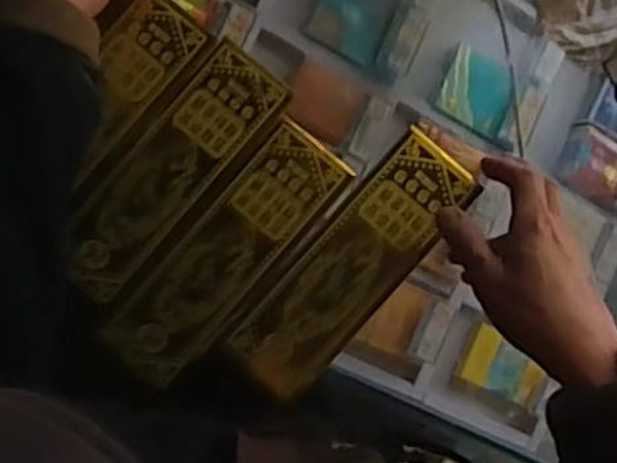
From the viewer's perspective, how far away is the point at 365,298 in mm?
496

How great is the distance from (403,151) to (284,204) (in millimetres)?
86

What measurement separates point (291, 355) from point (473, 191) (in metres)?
0.162

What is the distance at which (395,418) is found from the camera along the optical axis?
55.1cm

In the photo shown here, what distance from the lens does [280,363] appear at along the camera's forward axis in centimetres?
48.5

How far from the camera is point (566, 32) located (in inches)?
22.16

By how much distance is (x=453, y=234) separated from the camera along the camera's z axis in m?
0.462

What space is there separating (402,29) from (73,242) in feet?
1.121

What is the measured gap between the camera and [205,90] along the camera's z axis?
0.498 meters

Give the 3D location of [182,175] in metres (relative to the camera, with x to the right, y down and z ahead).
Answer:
(-0.084, -0.037, 0.489)

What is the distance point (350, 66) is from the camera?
644 mm

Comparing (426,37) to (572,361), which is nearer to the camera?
(572,361)

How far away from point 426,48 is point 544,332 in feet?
1.053

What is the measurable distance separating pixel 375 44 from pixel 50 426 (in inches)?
18.81

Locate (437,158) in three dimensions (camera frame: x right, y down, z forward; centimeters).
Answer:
(8.4, -4.8, 50.9)

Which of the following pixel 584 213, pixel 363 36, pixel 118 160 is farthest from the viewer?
pixel 584 213

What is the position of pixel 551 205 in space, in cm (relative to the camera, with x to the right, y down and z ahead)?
(14.5, -1.5, 47.1)

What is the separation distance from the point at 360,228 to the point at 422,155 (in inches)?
2.53

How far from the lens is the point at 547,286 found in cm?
42.8

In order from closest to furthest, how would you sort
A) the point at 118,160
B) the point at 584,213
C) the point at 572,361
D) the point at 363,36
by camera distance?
the point at 572,361 < the point at 118,160 < the point at 363,36 < the point at 584,213

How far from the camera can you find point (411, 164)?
50.8 centimetres

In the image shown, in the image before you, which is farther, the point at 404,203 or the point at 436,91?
the point at 436,91

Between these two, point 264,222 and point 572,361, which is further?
point 264,222
